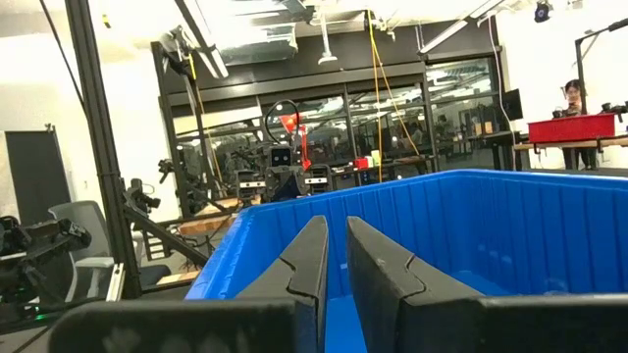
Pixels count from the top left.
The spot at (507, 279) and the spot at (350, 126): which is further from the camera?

The spot at (350, 126).

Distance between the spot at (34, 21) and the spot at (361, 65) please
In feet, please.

14.3 ft.

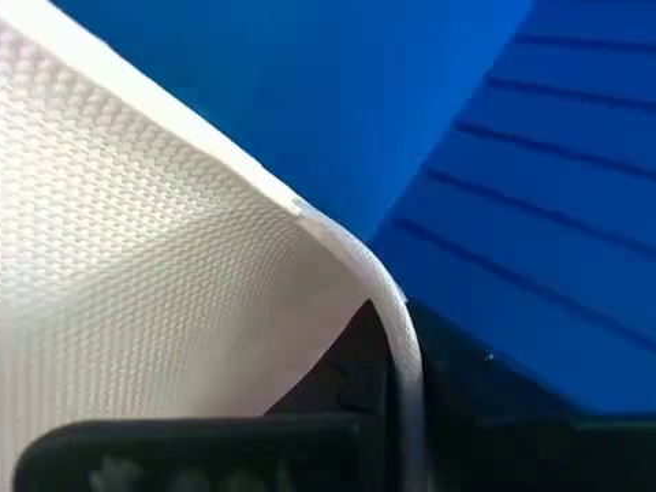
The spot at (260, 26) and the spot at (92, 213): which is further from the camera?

The spot at (260, 26).

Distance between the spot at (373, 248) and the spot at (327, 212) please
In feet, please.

0.1 ft.

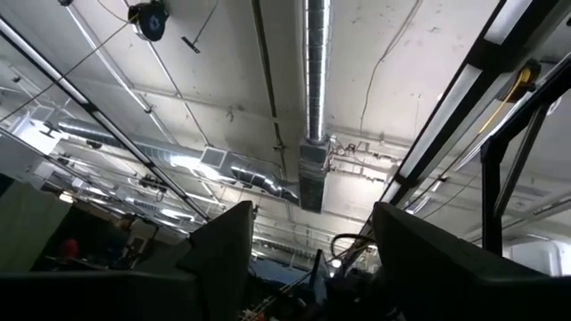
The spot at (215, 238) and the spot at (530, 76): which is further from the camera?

The spot at (530, 76).

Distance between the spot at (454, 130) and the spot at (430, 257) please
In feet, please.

5.8 ft.

